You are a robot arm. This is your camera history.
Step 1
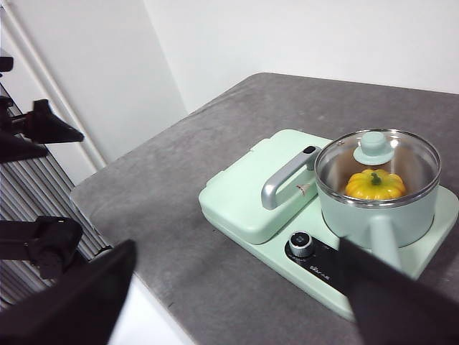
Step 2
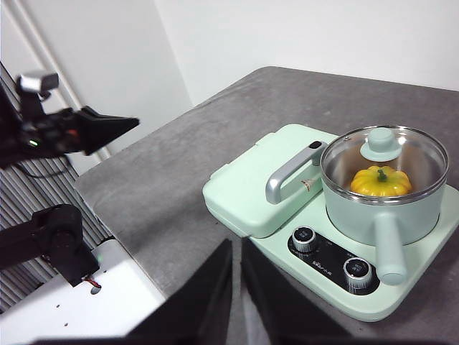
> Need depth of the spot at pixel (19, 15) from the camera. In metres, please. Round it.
1.22
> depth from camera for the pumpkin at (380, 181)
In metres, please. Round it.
0.46
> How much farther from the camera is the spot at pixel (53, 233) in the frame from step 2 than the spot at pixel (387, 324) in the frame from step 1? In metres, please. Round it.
0.44
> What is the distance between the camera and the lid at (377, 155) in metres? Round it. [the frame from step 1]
0.42
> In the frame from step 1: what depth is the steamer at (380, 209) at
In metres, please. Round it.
0.40
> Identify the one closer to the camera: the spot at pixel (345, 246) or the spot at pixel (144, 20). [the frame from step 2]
spot at pixel (345, 246)
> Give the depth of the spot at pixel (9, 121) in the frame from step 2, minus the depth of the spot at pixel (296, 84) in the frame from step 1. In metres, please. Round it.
-0.64
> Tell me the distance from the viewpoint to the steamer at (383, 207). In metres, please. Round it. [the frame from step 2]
0.40
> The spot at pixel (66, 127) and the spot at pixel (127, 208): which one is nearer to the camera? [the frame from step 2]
spot at pixel (66, 127)
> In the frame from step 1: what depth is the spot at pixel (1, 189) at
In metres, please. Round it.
1.35
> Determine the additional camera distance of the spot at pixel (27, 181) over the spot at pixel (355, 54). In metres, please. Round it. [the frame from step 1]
0.51
